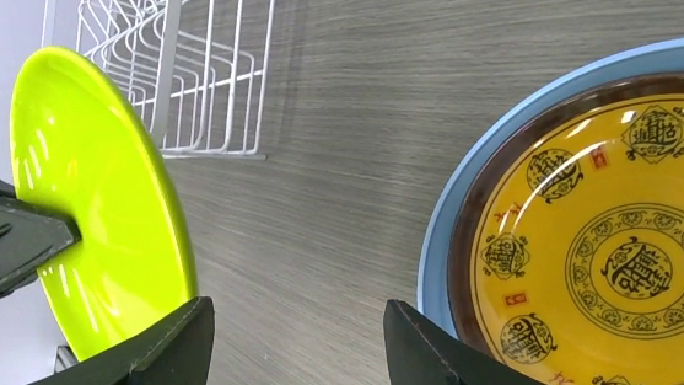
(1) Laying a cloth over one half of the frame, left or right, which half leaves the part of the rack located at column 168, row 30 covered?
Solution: left
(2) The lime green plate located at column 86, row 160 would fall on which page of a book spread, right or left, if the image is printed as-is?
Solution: left
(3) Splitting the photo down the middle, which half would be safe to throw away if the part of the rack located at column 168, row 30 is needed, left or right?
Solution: right
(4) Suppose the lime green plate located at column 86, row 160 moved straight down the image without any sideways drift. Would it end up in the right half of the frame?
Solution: no
